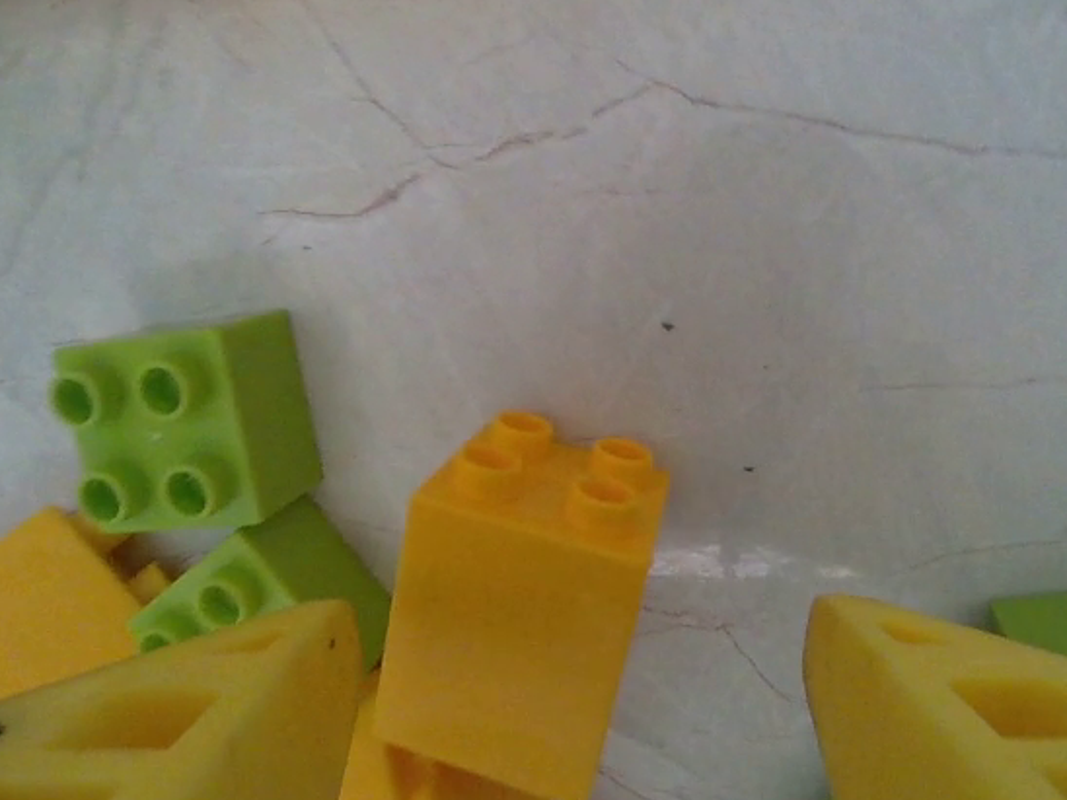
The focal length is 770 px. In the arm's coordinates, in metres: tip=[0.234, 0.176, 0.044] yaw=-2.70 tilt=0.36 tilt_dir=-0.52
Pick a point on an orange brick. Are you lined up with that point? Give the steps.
Orange brick: at (518, 612)
Spot straight below the gripper: (584, 625)
Gap right in the picture ≈ -0.009 m
Gap up in the picture ≈ 0.001 m
Picture right, in the arm's axes = (cos(yaw), sin(yaw)) = (cos(-2.70), sin(-2.70)) = (-0.904, -0.427)
Picture up, in the arm's axes = (-sin(yaw), cos(yaw)) = (0.427, -0.904)
Move = gap right × picture right + gap up × picture up = -0.009 × (-0.904, -0.427) + 0.001 × (0.427, -0.904) = (0.009, 0.003) m
New position = tip + move = (0.234, 0.176) + (0.009, 0.003) = (0.243, 0.179) m
Length of the move = √(0.009² + 0.003²) = 0.009 m
Lined up (within 0.02 m)? 0.009 < 0.02, so yes
